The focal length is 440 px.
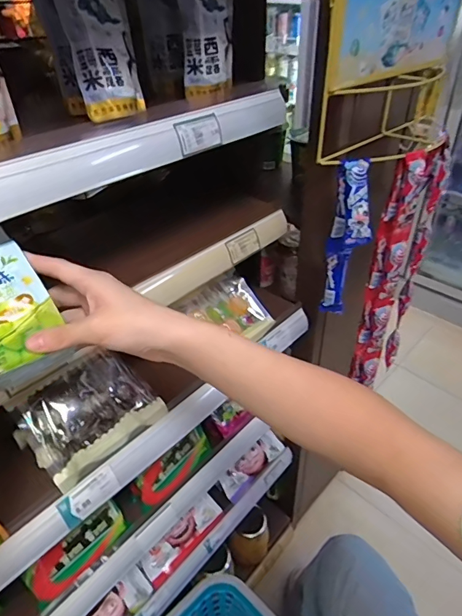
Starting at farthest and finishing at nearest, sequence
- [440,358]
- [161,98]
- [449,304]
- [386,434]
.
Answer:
[449,304] → [440,358] → [161,98] → [386,434]

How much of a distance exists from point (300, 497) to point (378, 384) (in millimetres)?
761

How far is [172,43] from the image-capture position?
523 millimetres

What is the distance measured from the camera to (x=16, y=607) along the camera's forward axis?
22.55 inches

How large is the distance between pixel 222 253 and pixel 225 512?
56.9 cm

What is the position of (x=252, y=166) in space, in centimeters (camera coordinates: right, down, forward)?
(3.6, -23.8, 72.9)

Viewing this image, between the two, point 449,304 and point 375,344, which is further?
point 449,304

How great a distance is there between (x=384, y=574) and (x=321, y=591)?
109mm

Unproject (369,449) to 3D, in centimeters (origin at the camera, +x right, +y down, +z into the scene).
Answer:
(12.0, 12.2, 38.3)

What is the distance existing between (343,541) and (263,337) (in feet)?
1.26

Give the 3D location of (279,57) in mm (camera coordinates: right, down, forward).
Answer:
(226, -1158, 1990)

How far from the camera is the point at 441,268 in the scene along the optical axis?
2.04 metres

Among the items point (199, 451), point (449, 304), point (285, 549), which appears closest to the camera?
point (199, 451)

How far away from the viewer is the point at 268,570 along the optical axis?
1.09m

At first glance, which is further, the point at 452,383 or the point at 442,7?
the point at 452,383

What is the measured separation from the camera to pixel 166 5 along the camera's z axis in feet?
1.68

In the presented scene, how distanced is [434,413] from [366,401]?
1.57m

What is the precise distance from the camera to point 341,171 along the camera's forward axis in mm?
567

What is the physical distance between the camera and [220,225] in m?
0.75

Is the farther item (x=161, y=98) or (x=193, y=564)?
(x=193, y=564)

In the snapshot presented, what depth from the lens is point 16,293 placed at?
14.56 inches

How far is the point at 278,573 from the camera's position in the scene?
3.720 feet

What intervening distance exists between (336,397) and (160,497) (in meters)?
0.41
